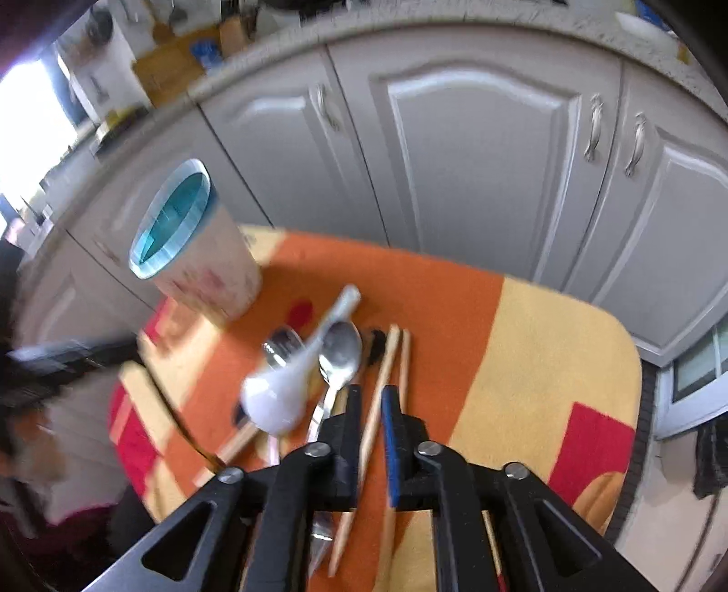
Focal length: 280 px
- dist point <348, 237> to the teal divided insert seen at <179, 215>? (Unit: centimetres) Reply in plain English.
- The distance is about 55.7 centimetres.
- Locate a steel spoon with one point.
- <341, 351>
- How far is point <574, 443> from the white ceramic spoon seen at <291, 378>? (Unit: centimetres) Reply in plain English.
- Just about 22.4 centimetres.
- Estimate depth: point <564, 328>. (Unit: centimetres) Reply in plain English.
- It's 19.2 centimetres away.
